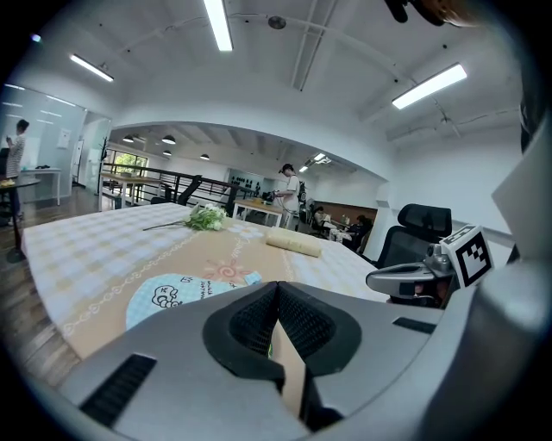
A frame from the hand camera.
Weighing pixel 310,327 against pixel 240,244 for camera distance, the nearer is pixel 310,327.
A straight line from pixel 164,267 to pixel 216,228 would be 300 millimeters long.
Comparing pixel 216,228 with pixel 360,126, the object at greater depth is pixel 360,126.
Of pixel 185,251 and pixel 343,137, the camera is closer to pixel 185,251.
The distance between the lens and pixel 164,267 is 215 millimeters.
